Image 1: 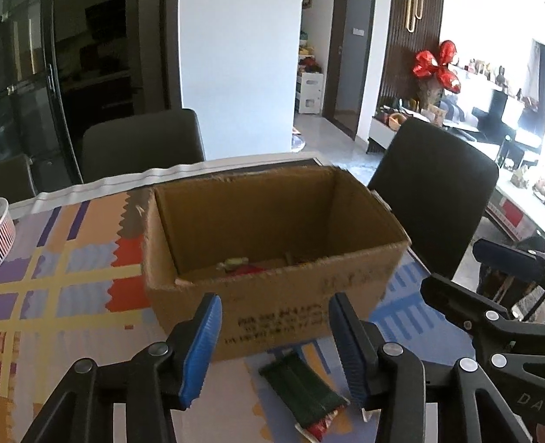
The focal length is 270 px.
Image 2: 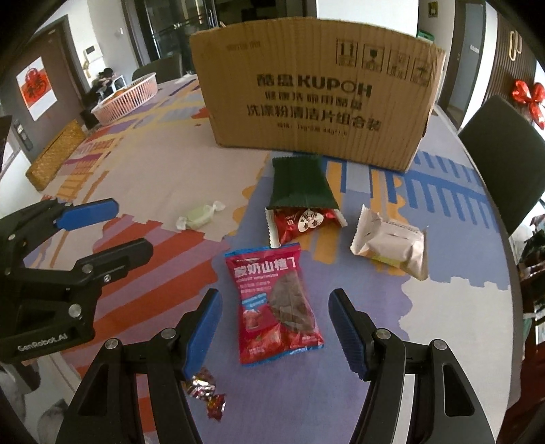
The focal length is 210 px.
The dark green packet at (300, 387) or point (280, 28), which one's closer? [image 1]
The dark green packet at (300, 387) is nearer.
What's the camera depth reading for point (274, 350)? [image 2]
Around 11.6 cm.
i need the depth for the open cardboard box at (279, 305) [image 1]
Estimated at 21.7 cm.
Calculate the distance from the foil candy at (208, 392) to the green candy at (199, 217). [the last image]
About 14.3 cm.
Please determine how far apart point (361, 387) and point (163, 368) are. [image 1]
About 6.1 cm.
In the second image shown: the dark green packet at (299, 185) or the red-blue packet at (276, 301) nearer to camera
The red-blue packet is closer to the camera.
